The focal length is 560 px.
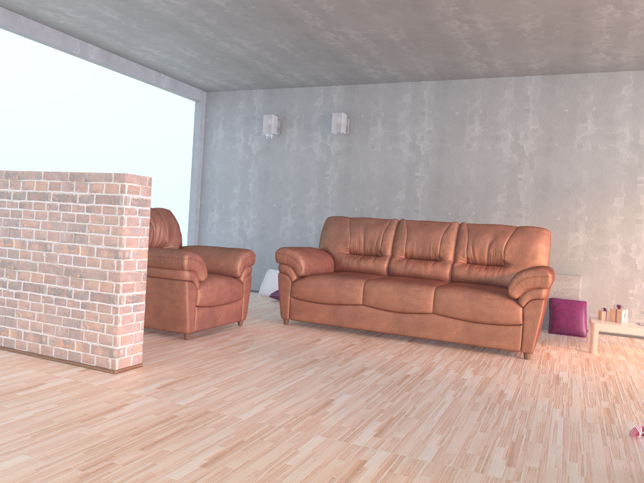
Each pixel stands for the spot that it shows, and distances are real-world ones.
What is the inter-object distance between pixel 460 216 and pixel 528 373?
2.55 metres

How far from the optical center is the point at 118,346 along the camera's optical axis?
2.95 metres

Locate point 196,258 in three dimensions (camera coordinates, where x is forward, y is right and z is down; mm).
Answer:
(3849, -866, 119)

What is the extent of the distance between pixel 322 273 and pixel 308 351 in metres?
1.22

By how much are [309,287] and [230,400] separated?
2003mm

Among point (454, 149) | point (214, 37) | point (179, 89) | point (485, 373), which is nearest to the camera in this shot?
point (485, 373)

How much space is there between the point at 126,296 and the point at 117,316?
110 millimetres

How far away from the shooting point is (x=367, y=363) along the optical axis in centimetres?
353

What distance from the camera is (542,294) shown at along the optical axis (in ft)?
12.7

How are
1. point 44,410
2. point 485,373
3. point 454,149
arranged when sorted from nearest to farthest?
point 44,410
point 485,373
point 454,149

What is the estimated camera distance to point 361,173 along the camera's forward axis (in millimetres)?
6257

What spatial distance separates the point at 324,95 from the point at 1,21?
3.26 m

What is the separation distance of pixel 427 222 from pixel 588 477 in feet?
10.5

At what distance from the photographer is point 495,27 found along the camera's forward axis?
4.33 meters

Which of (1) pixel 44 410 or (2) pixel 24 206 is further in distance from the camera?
(2) pixel 24 206

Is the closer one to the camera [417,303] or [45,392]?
[45,392]

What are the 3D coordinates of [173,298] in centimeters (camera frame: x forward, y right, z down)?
(383, -102, 39)

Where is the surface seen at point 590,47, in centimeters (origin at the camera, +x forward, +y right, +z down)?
(463, 223, -161)

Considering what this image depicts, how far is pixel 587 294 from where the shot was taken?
5327mm

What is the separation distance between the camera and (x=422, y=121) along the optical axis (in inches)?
235

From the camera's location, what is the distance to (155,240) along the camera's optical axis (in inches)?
175

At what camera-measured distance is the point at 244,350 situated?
366 centimetres

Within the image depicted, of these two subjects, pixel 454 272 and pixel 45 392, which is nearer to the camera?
pixel 45 392
